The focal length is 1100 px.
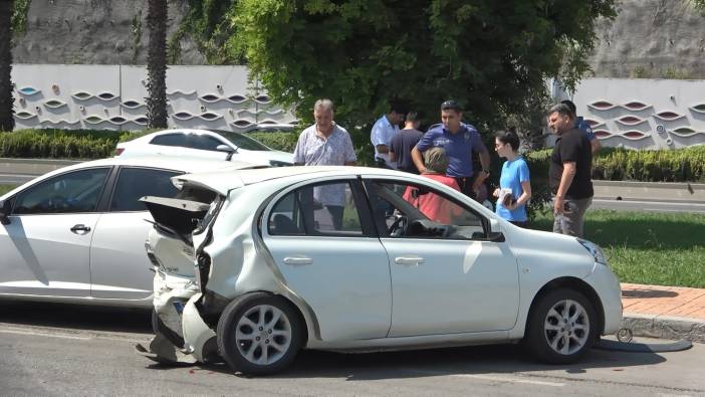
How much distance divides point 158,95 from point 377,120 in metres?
17.7

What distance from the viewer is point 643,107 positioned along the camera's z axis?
1305 inches

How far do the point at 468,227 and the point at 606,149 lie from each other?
20.3 m

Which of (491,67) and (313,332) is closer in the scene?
(313,332)

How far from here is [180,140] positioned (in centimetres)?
2250

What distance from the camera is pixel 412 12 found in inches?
609

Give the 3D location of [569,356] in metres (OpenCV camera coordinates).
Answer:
(1.64, 1.19, 8.34)

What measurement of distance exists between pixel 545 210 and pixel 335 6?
575 centimetres

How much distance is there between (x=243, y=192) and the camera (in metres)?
7.86

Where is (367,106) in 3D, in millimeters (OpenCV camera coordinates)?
(203, -1286, 15359)

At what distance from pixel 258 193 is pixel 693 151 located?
20846mm

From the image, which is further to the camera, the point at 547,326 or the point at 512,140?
the point at 512,140

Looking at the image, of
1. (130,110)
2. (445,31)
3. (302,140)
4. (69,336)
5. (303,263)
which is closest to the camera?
(303,263)

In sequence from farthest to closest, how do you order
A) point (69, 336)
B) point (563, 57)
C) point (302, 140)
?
point (563, 57) > point (302, 140) > point (69, 336)

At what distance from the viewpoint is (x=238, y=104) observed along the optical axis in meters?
37.2

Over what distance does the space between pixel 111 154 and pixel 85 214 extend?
2028 centimetres

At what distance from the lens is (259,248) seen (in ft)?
25.2

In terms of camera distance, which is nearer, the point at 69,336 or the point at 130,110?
the point at 69,336

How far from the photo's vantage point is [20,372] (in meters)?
7.82

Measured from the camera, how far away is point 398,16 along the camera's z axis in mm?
15445

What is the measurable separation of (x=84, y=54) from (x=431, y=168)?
39437 millimetres

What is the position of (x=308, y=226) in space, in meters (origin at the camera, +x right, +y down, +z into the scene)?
(-0.31, 0.20, 7.92)

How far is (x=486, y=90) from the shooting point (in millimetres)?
15617
